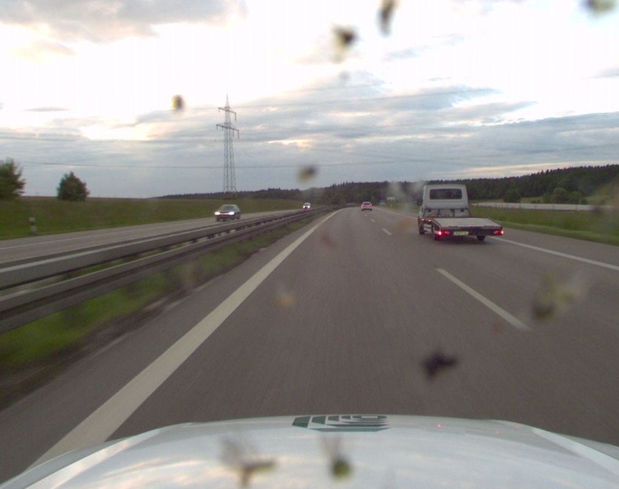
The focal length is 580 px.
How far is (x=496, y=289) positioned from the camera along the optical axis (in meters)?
9.61

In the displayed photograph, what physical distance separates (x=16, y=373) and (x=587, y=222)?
2643cm

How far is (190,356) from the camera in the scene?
597 cm

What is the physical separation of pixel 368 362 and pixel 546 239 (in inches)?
703

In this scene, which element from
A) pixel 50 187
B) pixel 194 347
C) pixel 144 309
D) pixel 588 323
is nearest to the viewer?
pixel 194 347

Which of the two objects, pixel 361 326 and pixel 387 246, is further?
pixel 387 246

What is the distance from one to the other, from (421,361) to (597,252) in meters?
12.7

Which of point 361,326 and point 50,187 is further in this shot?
point 50,187

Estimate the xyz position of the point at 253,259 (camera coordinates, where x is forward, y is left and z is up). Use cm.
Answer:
(1546, 144, -35)

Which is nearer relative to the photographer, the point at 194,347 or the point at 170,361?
the point at 170,361

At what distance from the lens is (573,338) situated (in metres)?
6.21

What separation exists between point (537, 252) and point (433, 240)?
570cm

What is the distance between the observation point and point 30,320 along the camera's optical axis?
228 inches

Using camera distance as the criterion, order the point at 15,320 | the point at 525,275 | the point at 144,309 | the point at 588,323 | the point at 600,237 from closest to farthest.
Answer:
1. the point at 15,320
2. the point at 588,323
3. the point at 144,309
4. the point at 525,275
5. the point at 600,237

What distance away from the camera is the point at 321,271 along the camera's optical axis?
1262cm

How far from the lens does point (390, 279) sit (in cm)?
1106

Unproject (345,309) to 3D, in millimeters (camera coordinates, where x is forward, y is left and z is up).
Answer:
(8290, -531, -884)

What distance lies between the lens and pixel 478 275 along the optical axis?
11.5 metres

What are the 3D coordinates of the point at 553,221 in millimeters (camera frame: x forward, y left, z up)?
(30564, -13186, 1257)

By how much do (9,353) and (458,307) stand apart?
5499 millimetres

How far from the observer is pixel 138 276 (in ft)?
28.9

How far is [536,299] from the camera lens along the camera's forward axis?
8577 millimetres

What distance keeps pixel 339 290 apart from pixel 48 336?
481 cm
